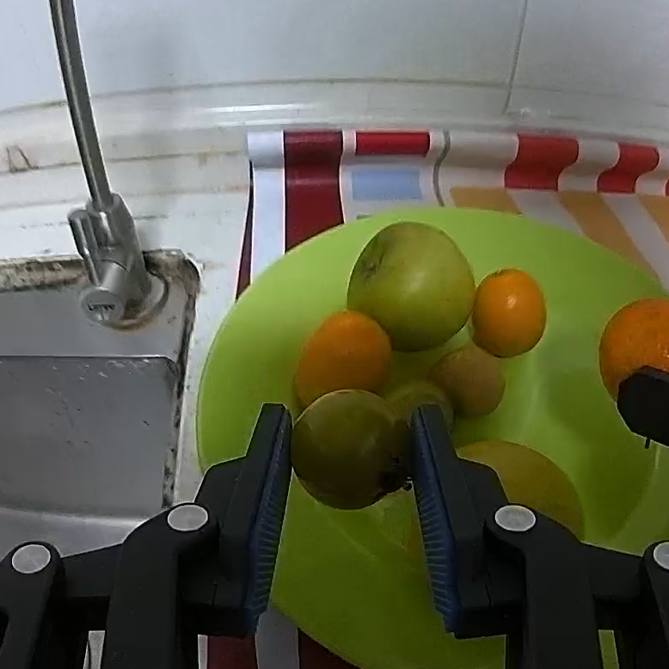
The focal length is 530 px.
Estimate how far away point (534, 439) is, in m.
0.187
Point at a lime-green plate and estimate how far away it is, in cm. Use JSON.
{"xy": [598, 251], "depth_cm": 24.7}
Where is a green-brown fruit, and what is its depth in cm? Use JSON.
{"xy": [351, 449], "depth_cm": 10.9}
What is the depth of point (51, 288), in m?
0.261
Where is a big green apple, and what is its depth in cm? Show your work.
Position in the image: (411, 286)
Edge pixels: (366, 245), (464, 328)
Apparent span = sqrt((464 - 366)^2 + (328 - 245)^2) = 128 px
Real span: about 4.9 cm
Depth = focal length * real span / apparent span = 530 * 4.9 / 128 = 20.3 cm
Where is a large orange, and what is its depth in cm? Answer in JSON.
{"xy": [660, 346], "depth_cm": 12.5}
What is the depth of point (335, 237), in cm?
24.5
